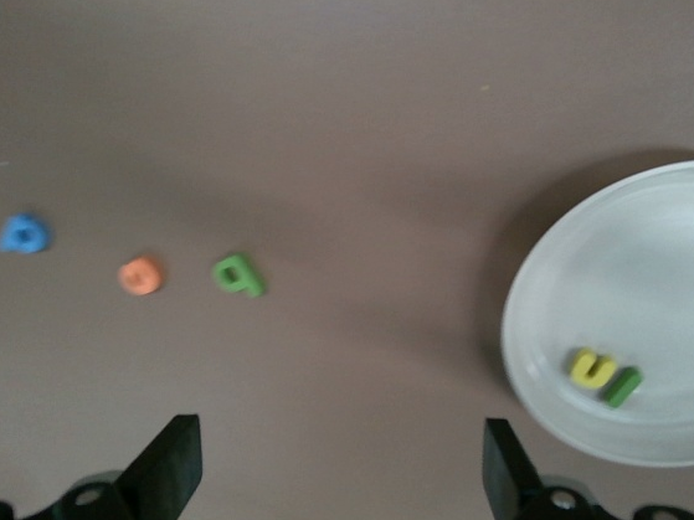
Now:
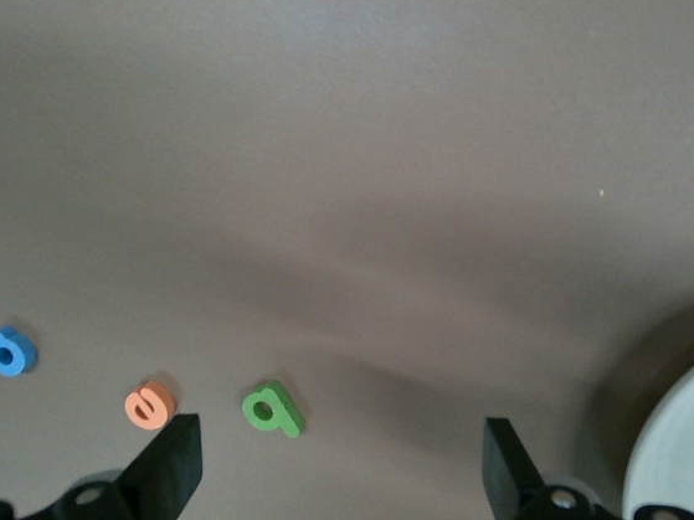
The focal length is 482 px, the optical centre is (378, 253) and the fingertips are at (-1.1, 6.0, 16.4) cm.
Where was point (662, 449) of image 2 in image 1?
[539, 298]
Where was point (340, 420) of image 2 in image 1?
[293, 282]
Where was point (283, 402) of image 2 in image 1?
[248, 267]
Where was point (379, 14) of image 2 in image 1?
out of view
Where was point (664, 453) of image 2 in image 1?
[541, 302]
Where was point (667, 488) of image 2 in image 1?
[546, 331]
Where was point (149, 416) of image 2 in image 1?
[139, 284]
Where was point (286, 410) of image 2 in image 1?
[250, 274]
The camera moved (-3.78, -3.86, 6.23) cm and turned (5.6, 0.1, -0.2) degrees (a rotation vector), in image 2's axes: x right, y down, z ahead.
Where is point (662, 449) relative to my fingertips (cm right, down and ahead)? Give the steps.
In image 1: (539, 298)
Lens distortion: small
Without the rotation = (539, 298) rotated by (-5.6, -0.1, 0.2) degrees = (540, 347)
Disparity in x = 540 − 662 = -122 px
Pixels from centre = 540 − 378 = 162 px
Depth = (focal length × move right − pixels from centre × move ahead) / disparity = (482 × (-3.78) − 162 × 6.23) / (-122) = (-1821.96 − 1009.26) / (-122) = -2831.22 / (-122) = 23.2 cm
Right of the camera ≈ 13.9 cm
Down from the camera ≈ 9.6 cm
From the fingertips = (right, down, depth) − fingertips = (13.9, 9.6, 23.2) − (-1.1, 6.0, 16.4) = (15.0, 3.6, 6.8) cm
Would closing now pinch that exact spot? no
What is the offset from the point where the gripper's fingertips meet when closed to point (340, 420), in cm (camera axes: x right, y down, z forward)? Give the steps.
In image 1: (293, 282)
Lens distortion: small
Without the rotation = (293, 282) rotated by (-5.6, -0.1, 0.2) degrees = (291, 329)
Disparity in y = 329 − 420 = -91 px
Pixels from centre = 329 − 253 = 76 px
Depth = (focal length × move down − pixels from centre × move ahead) / disparity = (482 × (-3.86) − 76 × 6.23) / (-91) = (-1860.52 − 473.48) / (-91) = -2334 / (-91) = 25.6 cm
Right of the camera = (x − centre x) × depth / focal length = (340 − 378) × 25.6 / 482 = -2.0 cm
Down from the camera = (y − centre y) × depth / focal length = (420 − 253) × 25.6 / 482 = 8.9 cm
From the fingertips = (right, down, depth) − fingertips = (-2.0, 8.9, 25.6) − (-1.1, 6.0, 16.4) = (-0.9, 2.9, 9.2) cm
Would closing now pinch that exact spot? no
